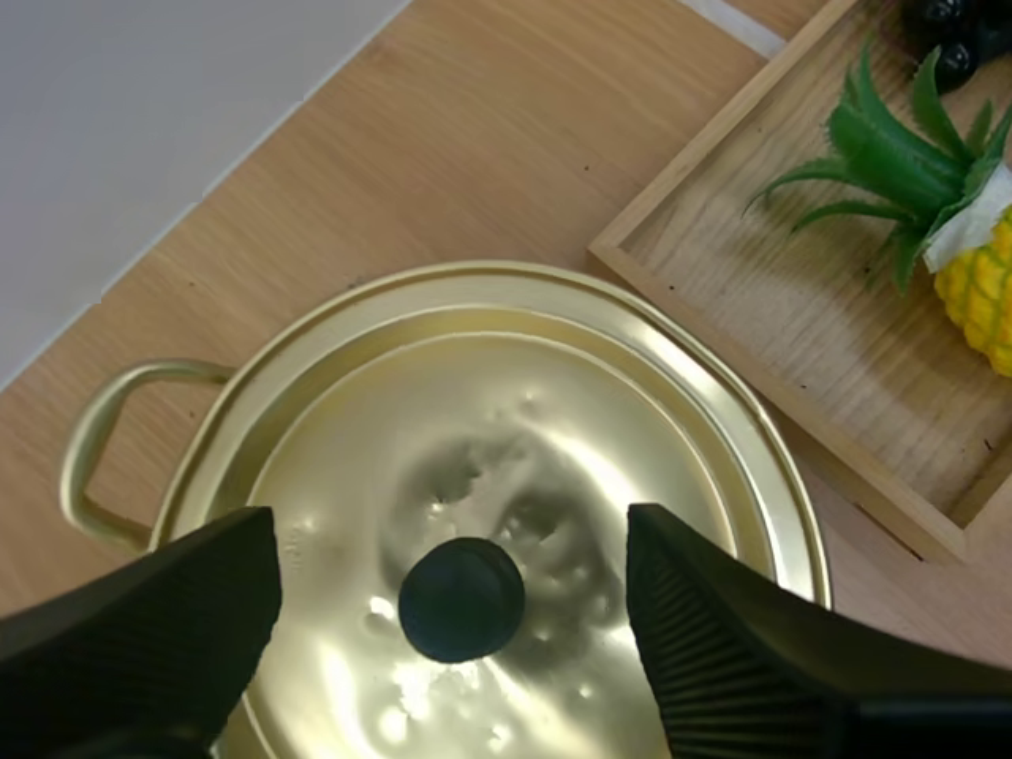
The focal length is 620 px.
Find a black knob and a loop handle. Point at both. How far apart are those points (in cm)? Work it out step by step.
Black knob: pixel (460, 598), depth: about 12.6 cm
Loop handle: pixel (94, 451), depth: about 15.2 cm
Difference in the image plane: about 9.8 cm
Depth difference = 15.2 - 12.6 = 2.6 cm
Straight-line distance = sqrt(difference in the image plane^2 + depth difference^2) = sqrt(9.8^2 + 2.6^2) = 10.1 cm
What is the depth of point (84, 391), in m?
0.250
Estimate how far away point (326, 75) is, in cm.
27.0
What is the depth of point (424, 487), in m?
0.157
